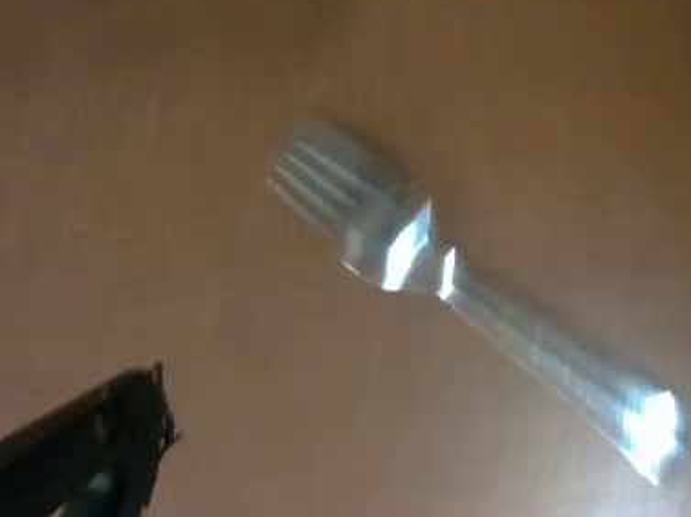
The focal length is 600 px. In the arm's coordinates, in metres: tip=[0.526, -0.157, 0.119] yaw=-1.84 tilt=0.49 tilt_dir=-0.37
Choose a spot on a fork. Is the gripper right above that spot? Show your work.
Fork: pixel (340, 186)
Going straight down, the gripper lands at: (418, 303)
Gap right in the picture ≈ -0.028 m
Gap up in the picture ≈ 0.042 m
Picture right, in the arm's axes = (cos(yaw), sin(yaw)) = (cos(-1.84), sin(-1.84)) = (-0.266, -0.964)
Picture up, in the arm's axes = (-sin(yaw), cos(yaw)) = (0.964, -0.266)
Move = gap right × picture right + gap up × picture up = -0.028 × (-0.266, -0.964) + 0.042 × (0.964, -0.266) = (0.048, 0.016) m
Goal = tip + move = (0.526, -0.157) + (0.048, 0.016) = (0.574, -0.141) m
Length of the move = √(0.048² + 0.016²) = 0.051 m
Lined up (within 0.02 m)? 0.051 ≥ 0.02, so no
